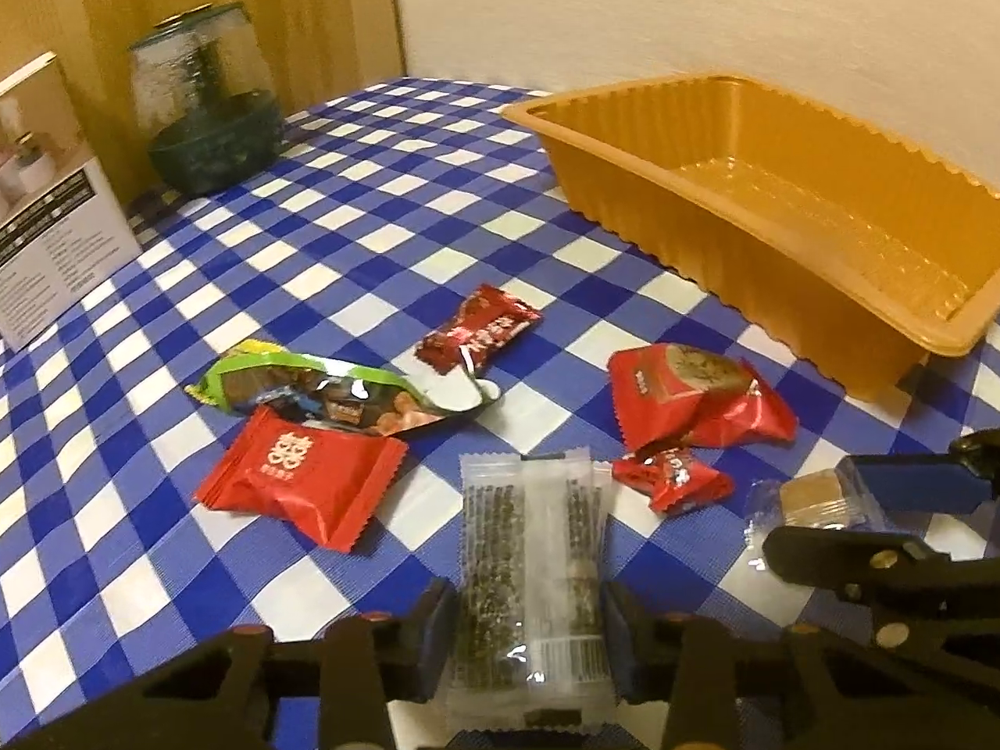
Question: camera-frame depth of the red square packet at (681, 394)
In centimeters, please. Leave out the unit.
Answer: 19.8

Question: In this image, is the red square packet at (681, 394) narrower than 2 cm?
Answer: no

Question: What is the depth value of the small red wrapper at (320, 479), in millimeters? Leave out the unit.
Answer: 189

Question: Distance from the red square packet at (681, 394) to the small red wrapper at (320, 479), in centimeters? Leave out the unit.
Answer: 12.7

